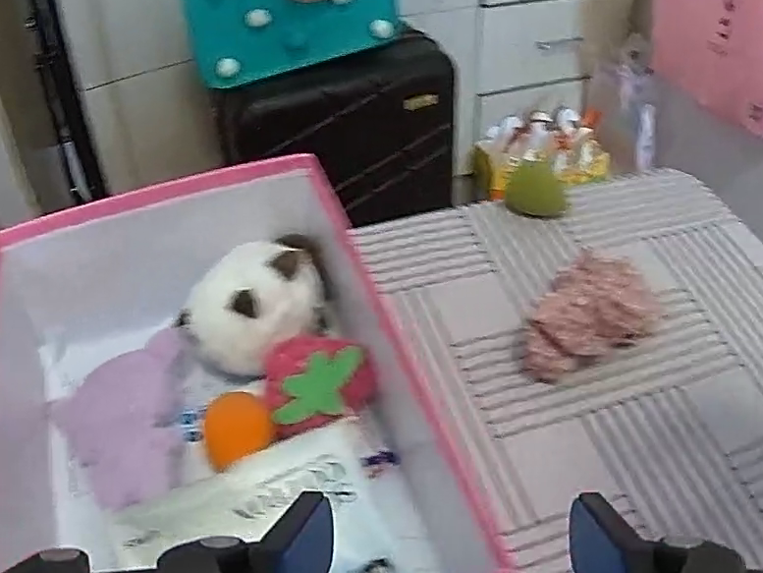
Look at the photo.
Checking: how far is the red strawberry plush at (323,381) from my camera right now? Measure in cm.
38.0 centimeters
For the log: distance between the pink box at (440,438) and the orange ball at (237,424)? Measure in cm.
12.3 centimeters
checking depth order, the orange ball or the pink bag nearer the camera?
The orange ball
i need the depth for the striped table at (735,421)
Measure in cm.
43.4 centimeters
Is the black suitcase nearer the camera than the white panda plush at (254,301), or is it the reverse?
The white panda plush
Which sits further from the lens, the pink box or the purple plush at (117,421)?
The purple plush
Would a ruler show the orange ball as wider than 6 centimeters?
No
